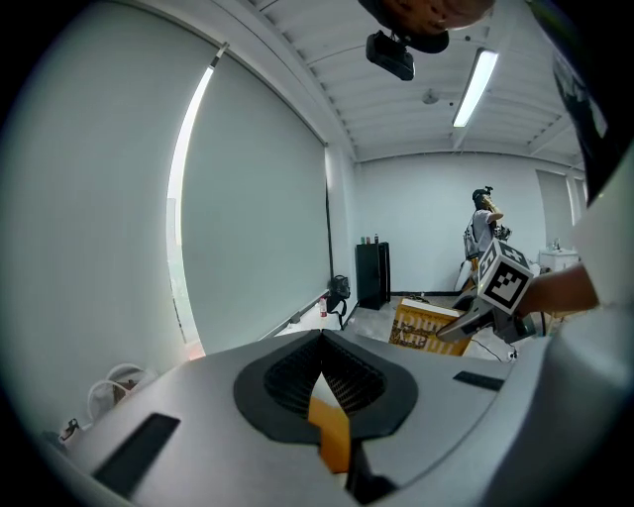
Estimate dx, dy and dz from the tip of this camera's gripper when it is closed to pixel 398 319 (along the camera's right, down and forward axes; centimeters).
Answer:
(15.3, 7.8, 16.3)

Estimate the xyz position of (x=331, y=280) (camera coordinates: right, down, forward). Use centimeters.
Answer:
(14.3, 32.9, 191.3)

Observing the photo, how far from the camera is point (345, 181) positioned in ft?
6.49

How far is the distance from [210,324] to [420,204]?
10.209ft

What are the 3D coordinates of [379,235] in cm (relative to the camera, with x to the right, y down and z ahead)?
(109.3, -37.3, 262.2)

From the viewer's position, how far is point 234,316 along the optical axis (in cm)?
71.1

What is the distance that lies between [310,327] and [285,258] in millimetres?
611

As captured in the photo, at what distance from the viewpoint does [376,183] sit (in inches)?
100.54

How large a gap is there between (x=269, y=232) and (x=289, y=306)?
0.61m

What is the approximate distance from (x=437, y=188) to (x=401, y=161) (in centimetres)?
81.6

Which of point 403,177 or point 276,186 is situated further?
point 403,177

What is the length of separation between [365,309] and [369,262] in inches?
29.75

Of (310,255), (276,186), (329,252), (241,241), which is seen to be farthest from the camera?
(329,252)

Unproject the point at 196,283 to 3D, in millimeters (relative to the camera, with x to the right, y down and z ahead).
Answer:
(-547, 125, 545)

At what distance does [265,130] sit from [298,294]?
1386 millimetres

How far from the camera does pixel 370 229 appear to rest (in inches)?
105.31

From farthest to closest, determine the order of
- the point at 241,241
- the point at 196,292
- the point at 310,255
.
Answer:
the point at 310,255
the point at 241,241
the point at 196,292

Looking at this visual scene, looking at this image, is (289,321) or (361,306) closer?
(289,321)

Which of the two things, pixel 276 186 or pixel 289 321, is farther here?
pixel 289 321

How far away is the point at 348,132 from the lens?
6.645ft

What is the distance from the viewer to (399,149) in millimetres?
2221

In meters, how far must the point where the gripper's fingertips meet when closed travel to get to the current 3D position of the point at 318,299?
1.63

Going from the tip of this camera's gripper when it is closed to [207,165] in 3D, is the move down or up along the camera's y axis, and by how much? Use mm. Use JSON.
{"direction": "up", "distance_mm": 497}

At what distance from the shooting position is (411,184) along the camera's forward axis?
7.556ft

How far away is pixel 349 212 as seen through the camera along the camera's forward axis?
205.7 cm

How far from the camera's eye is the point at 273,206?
1034 mm

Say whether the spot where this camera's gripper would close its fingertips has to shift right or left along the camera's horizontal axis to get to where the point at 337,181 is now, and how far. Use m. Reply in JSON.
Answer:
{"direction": "right", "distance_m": 0.227}
